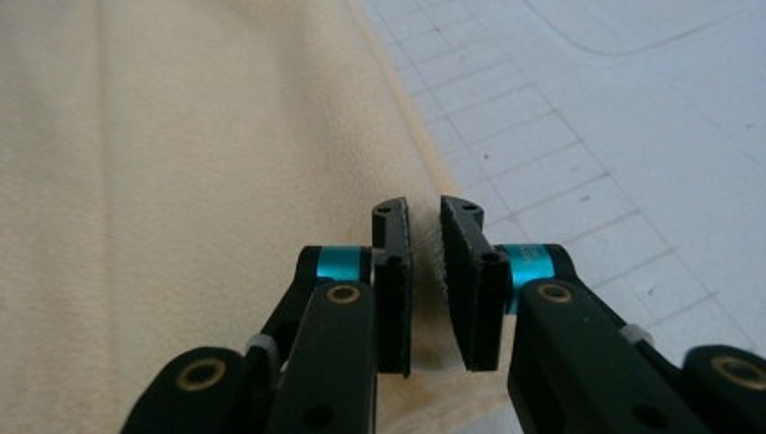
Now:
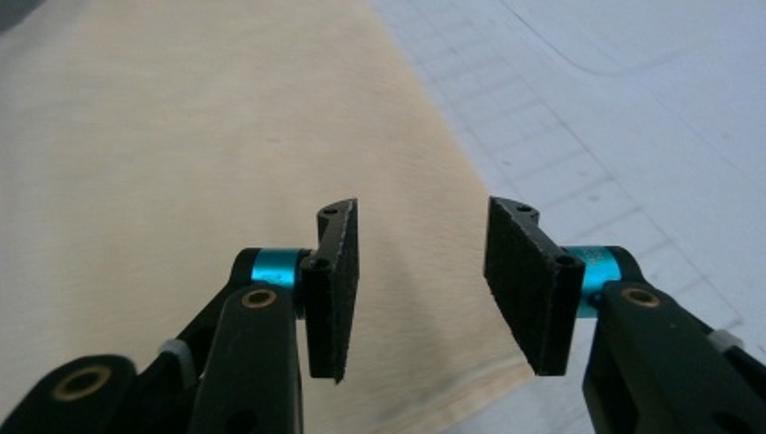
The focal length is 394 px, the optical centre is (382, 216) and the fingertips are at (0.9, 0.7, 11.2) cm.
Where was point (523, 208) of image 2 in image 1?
[468, 207]
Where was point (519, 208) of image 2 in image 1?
[464, 207]
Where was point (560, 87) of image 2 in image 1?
[556, 70]
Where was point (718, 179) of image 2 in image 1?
[735, 177]
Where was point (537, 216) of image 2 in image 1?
[482, 214]
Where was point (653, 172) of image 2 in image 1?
[657, 168]
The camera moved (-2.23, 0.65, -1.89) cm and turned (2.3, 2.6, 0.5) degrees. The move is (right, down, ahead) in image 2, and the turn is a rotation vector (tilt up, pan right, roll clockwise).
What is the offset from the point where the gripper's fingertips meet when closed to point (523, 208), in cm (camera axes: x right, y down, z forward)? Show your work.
Same point in image 1: (468, 207)
Lens distortion: small
Corrected for the turn = (468, 207) rotated by (-2.3, -2.6, -0.5) degrees = (449, 222)
Parallax in x = 449 - 523 = -74 px
Pixels from centre = 449 - 382 = 67 px
Depth = (focal length × move right - pixels from centre × move ahead) / parallax = (394 × (-2.23) - 67 × (-1.89)) / (-74) = (-878.62 - (-126.63)) / (-74) = -751.99 / (-74) = 10.2 cm
Right of the camera = (x - centre x) × depth / focal length = (523 - 382) × 10.2 / 394 = 3.7 cm
Down from the camera = (y - centre y) × depth / focal length = (208 - 216) × 10.2 / 394 = -0.2 cm
From the fingertips = (right, down, depth) - fingertips = (3.7, -0.2, 10.2) - (0.9, 0.7, 11.2) = (2.8, -0.9, -1.0) cm
Between the fingers? maybe
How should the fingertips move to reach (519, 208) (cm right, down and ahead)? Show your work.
Same point in image 1: (464, 207)
Lens distortion: small
Corrected for the turn = (464, 207) rotated by (-2.3, -2.6, -0.5) degrees = (445, 222)
Parallax in x = 445 - 519 = -74 px
Pixels from centre = 445 - 382 = 63 px
Depth = (focal length × move right - pixels from centre × move ahead) / parallax = (394 × (-2.23) - 63 × (-1.89)) / (-74) = (-878.62 - (-119.07)) / (-74) = -759.55 / (-74) = 10.3 cm
Right of the camera = (x - centre x) × depth / focal length = (519 - 382) × 10.3 / 394 = 3.6 cm
Down from the camera = (y - centre y) × depth / focal length = (208 - 216) × 10.3 / 394 = -0.2 cm
From the fingertips = (right, down, depth) - fingertips = (3.6, -0.2, 10.3) - (0.9, 0.7, 11.2) = (2.7, -0.9, -0.9) cm
Between the fingers? maybe
